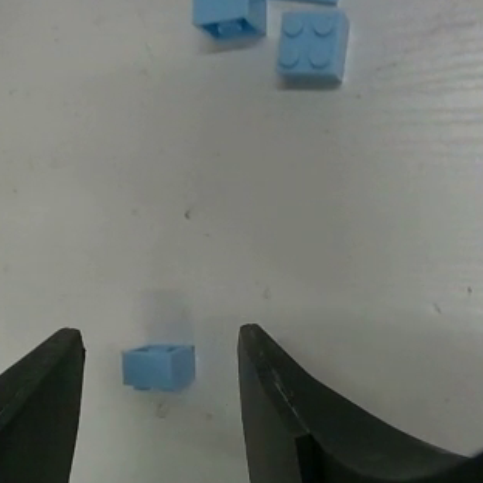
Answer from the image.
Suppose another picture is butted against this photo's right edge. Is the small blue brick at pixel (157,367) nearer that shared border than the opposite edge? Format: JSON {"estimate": "no"}
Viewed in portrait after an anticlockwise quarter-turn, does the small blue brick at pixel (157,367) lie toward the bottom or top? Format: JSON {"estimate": "bottom"}
